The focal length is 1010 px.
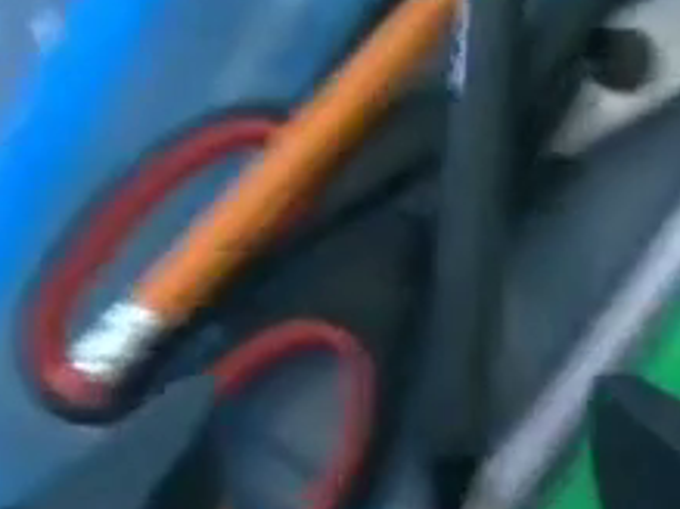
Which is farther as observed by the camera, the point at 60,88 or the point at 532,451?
the point at 60,88

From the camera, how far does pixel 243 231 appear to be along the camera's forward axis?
0.164 metres

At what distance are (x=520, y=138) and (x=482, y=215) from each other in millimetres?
15

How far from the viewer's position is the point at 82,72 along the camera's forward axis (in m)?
0.192

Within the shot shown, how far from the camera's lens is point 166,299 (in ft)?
0.537

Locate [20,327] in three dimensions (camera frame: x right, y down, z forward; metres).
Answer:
(-0.060, 0.014, 0.189)

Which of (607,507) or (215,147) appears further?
(215,147)

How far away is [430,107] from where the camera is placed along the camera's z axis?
164mm

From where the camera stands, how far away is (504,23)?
0.503ft

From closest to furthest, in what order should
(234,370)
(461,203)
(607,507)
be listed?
(607,507)
(461,203)
(234,370)

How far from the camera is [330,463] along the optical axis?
16.8cm

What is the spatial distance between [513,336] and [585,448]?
2.2 cm

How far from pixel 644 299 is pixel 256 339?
0.063m

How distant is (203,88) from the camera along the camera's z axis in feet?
0.664

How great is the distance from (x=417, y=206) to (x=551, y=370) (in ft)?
0.109

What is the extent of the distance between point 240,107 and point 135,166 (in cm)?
2.3

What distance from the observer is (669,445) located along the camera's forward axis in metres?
0.089

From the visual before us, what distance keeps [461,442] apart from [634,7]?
0.075m

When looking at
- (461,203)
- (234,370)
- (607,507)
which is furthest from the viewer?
(234,370)

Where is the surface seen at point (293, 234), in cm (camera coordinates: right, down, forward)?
(-0.8, -0.3, 16.7)

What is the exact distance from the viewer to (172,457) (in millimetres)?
84

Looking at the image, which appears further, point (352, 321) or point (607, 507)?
point (352, 321)

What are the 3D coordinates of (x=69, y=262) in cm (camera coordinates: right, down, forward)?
(-4.9, 0.1, 18.5)
